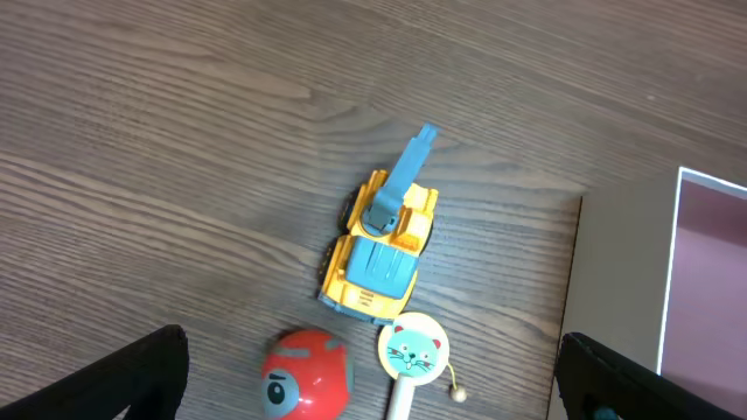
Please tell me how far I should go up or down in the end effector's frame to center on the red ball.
Down: 107mm
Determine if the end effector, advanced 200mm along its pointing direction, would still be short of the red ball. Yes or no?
No
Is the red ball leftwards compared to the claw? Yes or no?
Yes
